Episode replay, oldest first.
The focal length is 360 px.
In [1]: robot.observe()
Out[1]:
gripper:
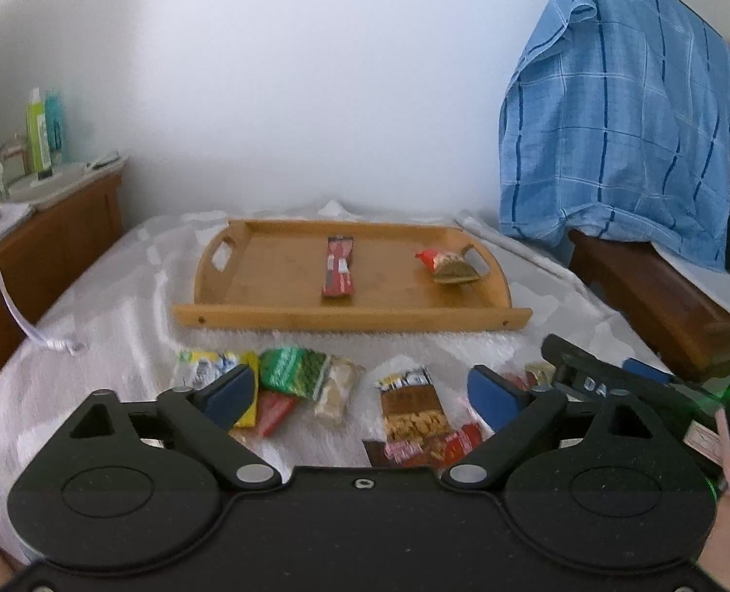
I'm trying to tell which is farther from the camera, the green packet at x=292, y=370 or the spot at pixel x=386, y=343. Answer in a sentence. The spot at pixel x=386, y=343 is more distant.
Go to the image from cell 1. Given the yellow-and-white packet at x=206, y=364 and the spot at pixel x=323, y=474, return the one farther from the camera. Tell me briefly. The yellow-and-white packet at x=206, y=364.
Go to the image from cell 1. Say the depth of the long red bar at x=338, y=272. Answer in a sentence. It's roughly 421mm from the lens.
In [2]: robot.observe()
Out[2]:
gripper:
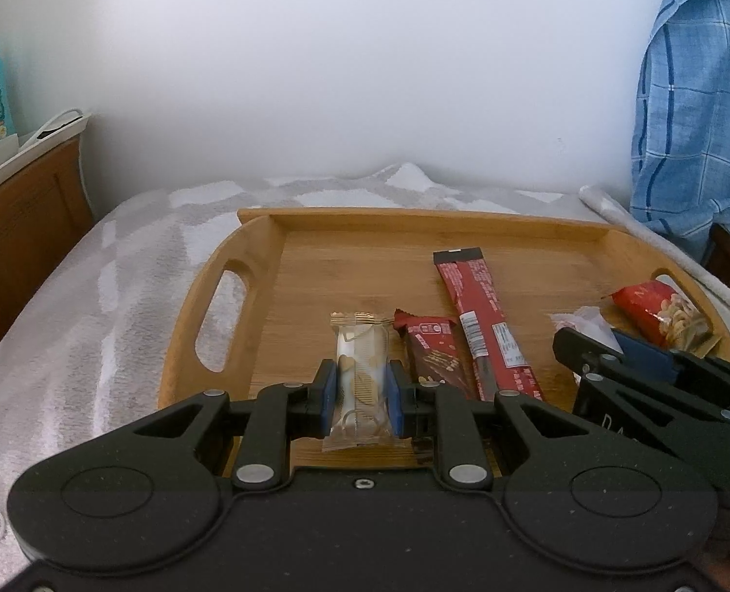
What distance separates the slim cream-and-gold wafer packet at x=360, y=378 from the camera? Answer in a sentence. The slim cream-and-gold wafer packet at x=360, y=378 sits about 138mm away.
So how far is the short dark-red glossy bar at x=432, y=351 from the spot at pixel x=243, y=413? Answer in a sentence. They're about 107mm apart.
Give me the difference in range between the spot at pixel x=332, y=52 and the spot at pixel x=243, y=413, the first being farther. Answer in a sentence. My estimate is 276mm.
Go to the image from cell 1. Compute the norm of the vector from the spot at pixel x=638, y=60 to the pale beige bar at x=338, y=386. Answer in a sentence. I'd say 743mm.
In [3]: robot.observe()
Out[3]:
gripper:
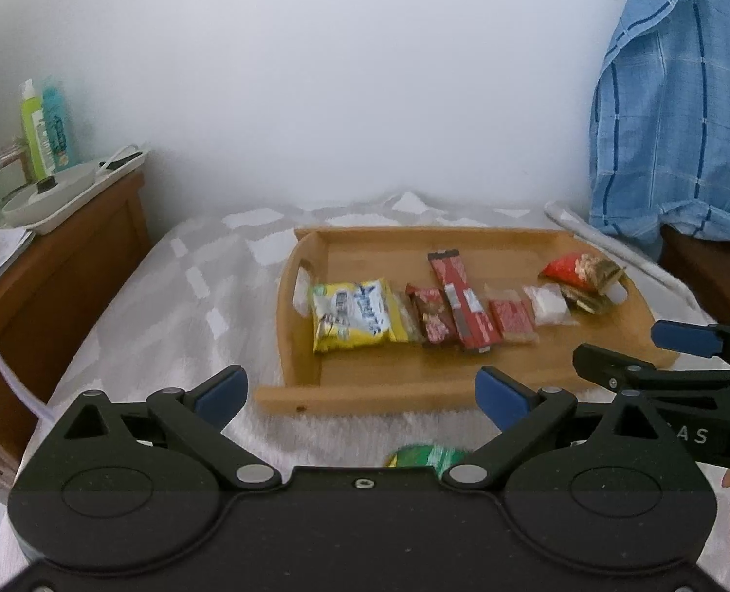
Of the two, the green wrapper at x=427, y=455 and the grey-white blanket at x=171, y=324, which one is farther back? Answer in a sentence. The grey-white blanket is the farther one.
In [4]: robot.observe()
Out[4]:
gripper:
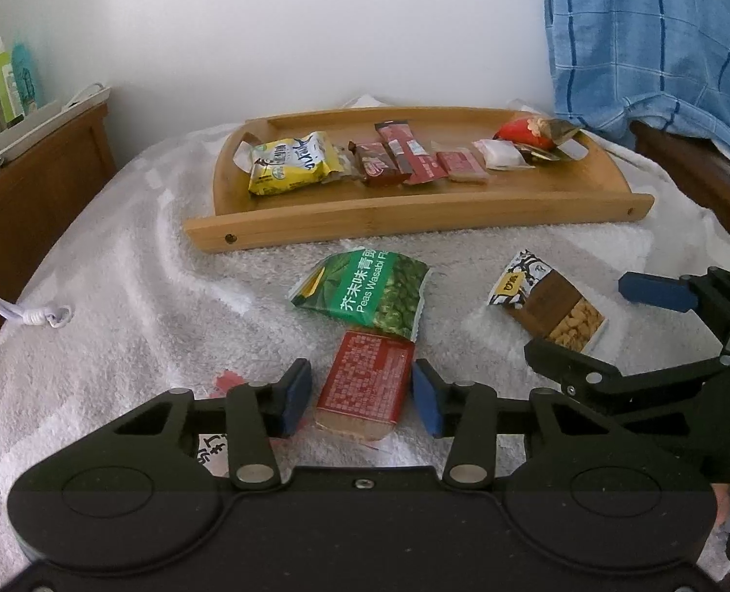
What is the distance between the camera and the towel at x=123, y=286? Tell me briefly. About 221mm.
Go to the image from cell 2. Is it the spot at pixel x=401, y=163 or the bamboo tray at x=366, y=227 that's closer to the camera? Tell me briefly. The bamboo tray at x=366, y=227, it seems.
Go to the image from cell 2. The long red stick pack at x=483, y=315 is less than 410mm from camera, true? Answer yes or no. yes
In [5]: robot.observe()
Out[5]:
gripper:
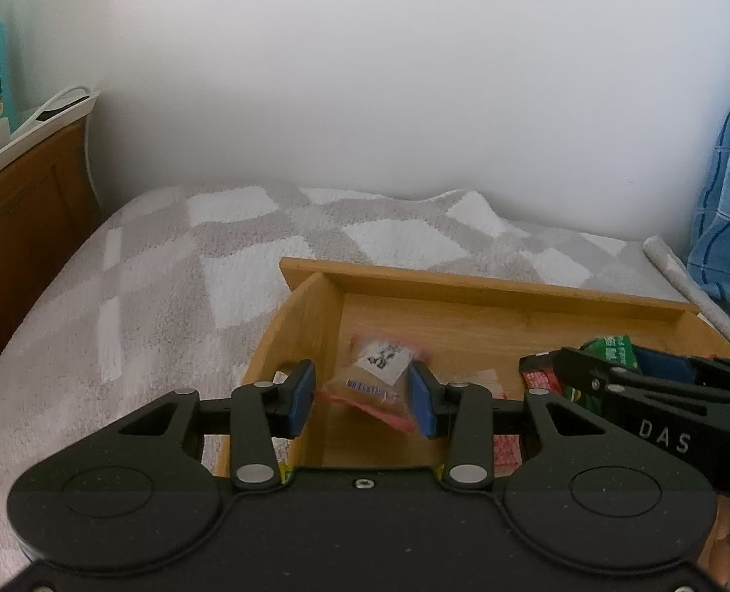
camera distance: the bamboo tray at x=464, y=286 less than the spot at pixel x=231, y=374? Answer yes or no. no
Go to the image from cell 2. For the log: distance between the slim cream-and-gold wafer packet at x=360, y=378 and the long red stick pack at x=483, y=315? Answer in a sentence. I get 94mm.
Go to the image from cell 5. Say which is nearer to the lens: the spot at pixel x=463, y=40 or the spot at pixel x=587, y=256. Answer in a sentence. It's the spot at pixel x=463, y=40.
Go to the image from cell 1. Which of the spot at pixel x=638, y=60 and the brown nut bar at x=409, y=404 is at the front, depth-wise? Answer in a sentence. The brown nut bar at x=409, y=404 is closest.
